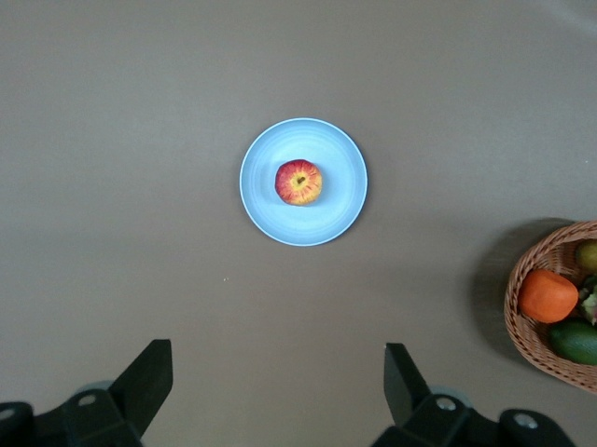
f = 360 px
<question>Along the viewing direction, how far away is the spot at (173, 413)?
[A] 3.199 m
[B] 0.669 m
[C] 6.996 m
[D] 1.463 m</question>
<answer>B</answer>
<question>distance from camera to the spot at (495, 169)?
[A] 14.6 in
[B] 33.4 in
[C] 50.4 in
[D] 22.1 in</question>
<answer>D</answer>
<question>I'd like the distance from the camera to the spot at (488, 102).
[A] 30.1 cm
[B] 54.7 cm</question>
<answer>B</answer>
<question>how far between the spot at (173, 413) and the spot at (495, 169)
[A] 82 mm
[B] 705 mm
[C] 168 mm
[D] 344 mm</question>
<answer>B</answer>
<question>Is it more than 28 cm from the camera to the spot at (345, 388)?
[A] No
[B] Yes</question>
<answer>B</answer>
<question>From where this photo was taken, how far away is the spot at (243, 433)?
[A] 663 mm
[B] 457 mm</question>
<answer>A</answer>
